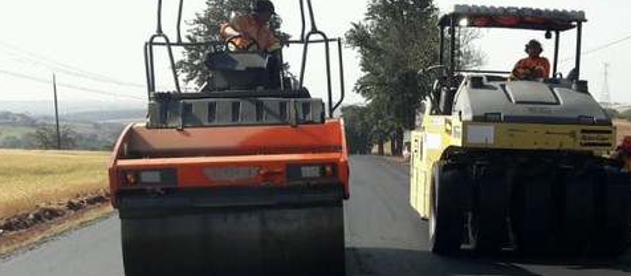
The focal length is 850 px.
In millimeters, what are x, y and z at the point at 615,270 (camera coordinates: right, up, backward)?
(3016, -1326, -8262)

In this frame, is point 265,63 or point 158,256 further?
point 265,63

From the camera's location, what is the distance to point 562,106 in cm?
891

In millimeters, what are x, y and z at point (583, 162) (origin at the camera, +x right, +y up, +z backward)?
(2957, -268, -9117)

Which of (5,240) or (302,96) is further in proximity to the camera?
(5,240)

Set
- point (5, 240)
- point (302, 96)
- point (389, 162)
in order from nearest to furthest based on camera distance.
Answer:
point (302, 96), point (5, 240), point (389, 162)

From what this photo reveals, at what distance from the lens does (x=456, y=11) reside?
1033cm

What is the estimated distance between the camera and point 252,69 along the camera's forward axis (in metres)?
8.41

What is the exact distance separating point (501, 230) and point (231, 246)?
138 inches

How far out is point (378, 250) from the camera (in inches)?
383

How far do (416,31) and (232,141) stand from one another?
44329mm

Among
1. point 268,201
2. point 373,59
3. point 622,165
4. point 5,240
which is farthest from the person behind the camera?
point 373,59

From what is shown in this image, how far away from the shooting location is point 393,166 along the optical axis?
31.6 meters

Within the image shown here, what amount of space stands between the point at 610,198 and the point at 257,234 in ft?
13.7

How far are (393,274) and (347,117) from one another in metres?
58.8

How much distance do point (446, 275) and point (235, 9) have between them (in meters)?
16.3

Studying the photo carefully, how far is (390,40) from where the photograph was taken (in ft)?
166

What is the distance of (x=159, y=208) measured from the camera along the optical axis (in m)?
6.40

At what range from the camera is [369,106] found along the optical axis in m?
53.7

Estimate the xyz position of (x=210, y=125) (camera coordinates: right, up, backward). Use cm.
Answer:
(-88, 10, -723)

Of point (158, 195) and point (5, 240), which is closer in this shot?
point (158, 195)

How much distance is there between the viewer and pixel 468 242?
382 inches

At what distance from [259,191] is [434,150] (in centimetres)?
416
